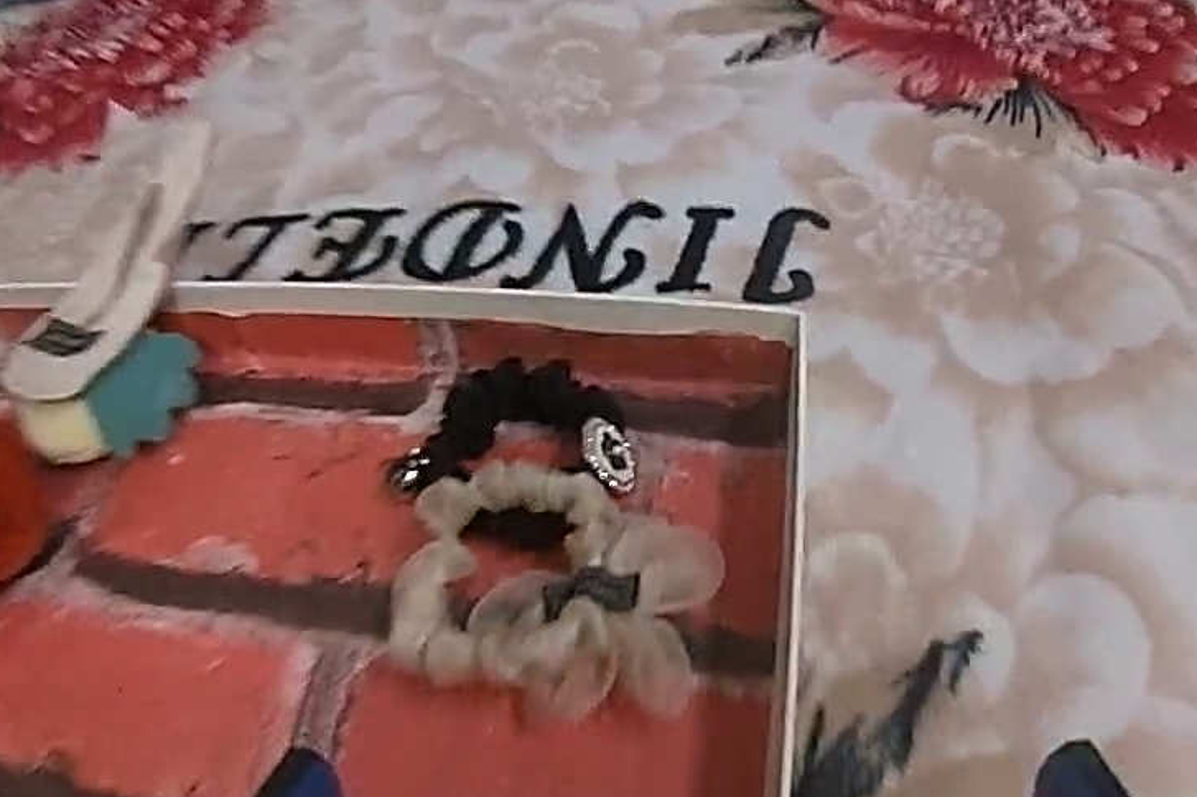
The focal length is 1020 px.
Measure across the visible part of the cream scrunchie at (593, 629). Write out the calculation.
Physical span: about 7.1 cm
Edges: (417, 552), (669, 623)
Apparent span = sqrt((669 - 417)^2 + (623 - 552)^2) = 262 px
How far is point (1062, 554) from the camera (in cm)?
28.5
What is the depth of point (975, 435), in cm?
31.6
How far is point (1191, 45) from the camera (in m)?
0.495
